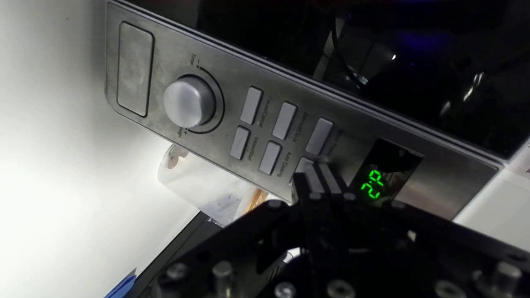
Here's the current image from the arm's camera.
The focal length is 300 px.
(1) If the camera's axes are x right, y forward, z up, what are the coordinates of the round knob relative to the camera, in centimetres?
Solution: -4.9, 19.1, 3.0
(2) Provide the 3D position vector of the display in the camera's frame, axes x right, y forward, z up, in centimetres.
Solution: 6.7, 16.8, -1.0
